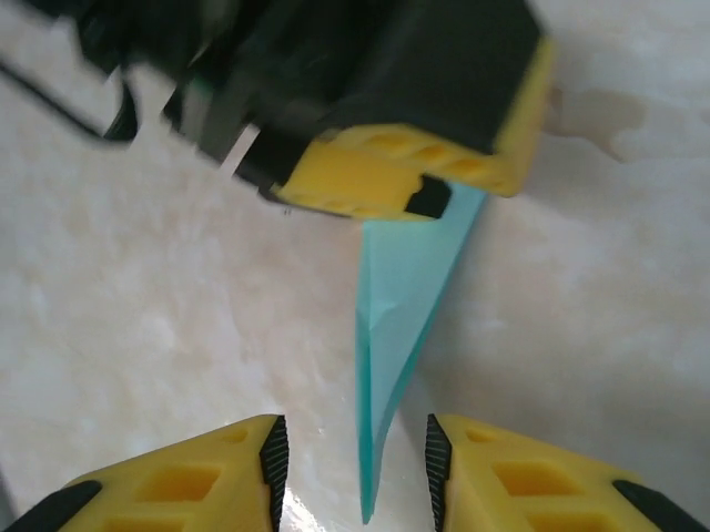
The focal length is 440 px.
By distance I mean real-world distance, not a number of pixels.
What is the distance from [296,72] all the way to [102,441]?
182 mm

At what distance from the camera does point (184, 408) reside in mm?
180

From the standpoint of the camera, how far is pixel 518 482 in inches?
2.78

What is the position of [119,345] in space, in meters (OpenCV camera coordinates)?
(-0.110, 0.035, 0.203)

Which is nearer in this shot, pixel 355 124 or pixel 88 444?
pixel 355 124

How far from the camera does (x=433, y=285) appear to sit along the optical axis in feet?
0.524

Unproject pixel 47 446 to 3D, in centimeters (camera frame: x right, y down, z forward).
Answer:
(-14.0, 8.0, 19.6)

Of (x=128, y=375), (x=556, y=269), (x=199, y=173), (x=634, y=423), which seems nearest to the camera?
(x=634, y=423)

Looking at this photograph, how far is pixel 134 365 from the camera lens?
0.196 meters

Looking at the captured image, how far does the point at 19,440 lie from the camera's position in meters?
0.202

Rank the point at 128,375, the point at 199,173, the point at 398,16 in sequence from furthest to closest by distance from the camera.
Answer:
the point at 199,173 > the point at 128,375 > the point at 398,16

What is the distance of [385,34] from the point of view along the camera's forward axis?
8.8 cm

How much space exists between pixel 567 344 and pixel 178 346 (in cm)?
15.6

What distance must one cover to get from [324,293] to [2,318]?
0.190m

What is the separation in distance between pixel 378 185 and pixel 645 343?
10.1 cm

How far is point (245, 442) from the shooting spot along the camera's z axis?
76 millimetres

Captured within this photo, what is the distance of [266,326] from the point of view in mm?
181

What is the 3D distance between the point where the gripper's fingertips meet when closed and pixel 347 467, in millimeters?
67

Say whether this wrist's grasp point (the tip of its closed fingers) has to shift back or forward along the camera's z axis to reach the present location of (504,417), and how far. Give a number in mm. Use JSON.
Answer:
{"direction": "forward", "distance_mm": 48}

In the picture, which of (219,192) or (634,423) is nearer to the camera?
(634,423)

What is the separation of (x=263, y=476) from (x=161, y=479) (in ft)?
0.058

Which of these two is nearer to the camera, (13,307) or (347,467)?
(347,467)

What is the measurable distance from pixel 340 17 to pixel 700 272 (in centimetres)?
13.3

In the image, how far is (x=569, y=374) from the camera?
0.456 ft

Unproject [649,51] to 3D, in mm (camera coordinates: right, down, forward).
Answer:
(114, -85, 167)

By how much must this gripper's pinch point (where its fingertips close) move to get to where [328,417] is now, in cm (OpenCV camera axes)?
(-1.0, 1.8, 6.6)

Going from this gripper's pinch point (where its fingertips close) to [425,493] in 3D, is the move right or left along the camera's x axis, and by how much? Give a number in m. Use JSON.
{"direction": "right", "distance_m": 0.022}
